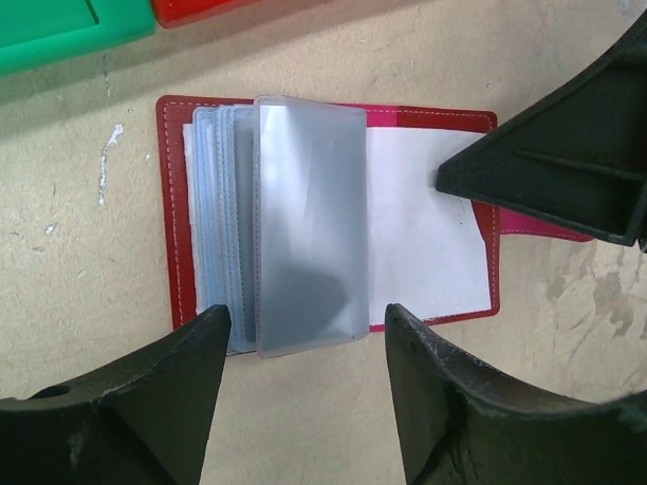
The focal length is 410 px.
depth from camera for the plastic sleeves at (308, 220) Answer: 161 mm
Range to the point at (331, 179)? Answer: 165 mm
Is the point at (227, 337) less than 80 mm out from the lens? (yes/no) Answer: no
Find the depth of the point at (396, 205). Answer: 190 mm
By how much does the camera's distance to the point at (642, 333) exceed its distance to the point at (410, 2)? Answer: 86 mm
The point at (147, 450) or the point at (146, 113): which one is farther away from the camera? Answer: the point at (146, 113)
